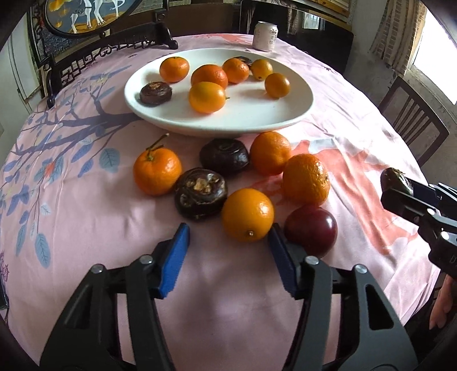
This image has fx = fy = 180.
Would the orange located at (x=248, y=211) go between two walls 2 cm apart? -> No.
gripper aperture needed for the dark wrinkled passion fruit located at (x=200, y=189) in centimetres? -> Around 3.8 cm.
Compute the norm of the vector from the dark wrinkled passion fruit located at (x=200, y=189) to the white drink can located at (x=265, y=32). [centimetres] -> Around 47.3 cm.
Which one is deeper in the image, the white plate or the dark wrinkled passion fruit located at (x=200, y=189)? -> The white plate.
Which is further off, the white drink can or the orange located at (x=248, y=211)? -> The white drink can.
